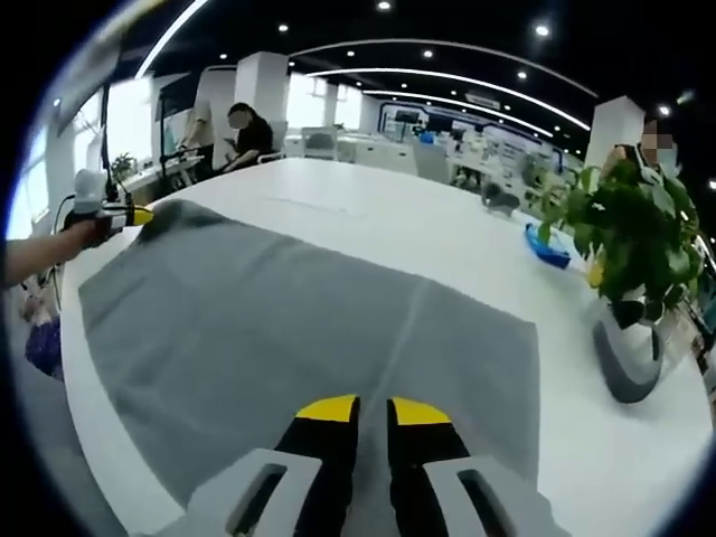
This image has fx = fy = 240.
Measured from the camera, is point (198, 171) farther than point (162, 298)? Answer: Yep
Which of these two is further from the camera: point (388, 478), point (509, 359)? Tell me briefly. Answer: Point (509, 359), by depth.
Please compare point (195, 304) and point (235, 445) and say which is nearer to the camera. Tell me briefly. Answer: Point (235, 445) sits closer.
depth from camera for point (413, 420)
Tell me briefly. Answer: Roughly 3.3 inches.
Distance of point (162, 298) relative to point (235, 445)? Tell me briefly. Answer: That's roughly 8.7 inches.
